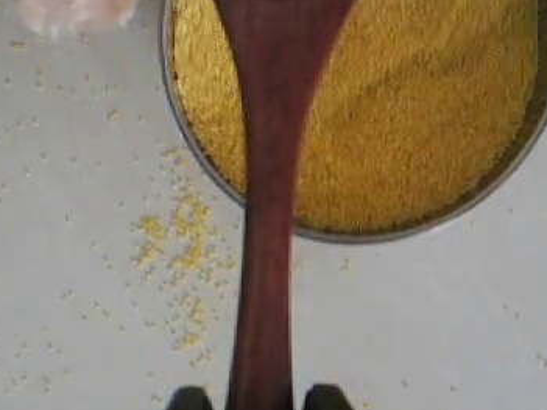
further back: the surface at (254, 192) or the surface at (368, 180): surface at (368, 180)
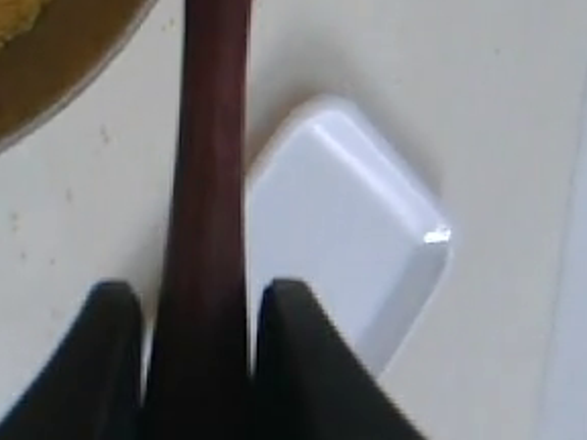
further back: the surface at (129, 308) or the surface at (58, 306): surface at (58, 306)
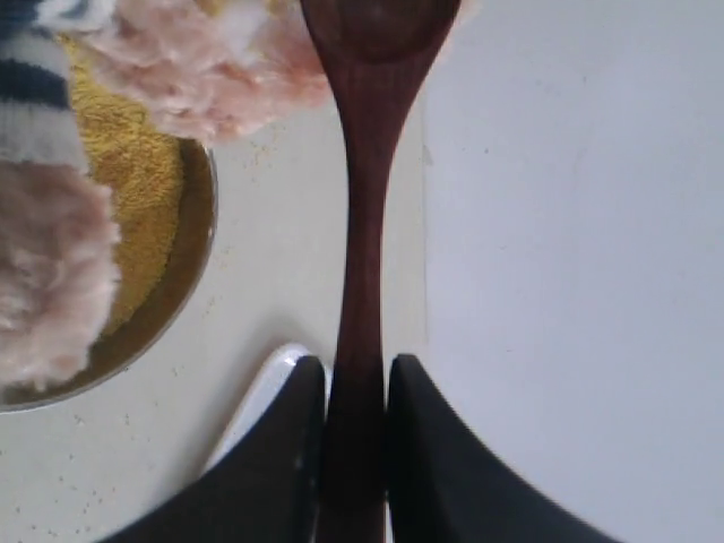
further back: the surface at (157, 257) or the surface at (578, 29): surface at (578, 29)
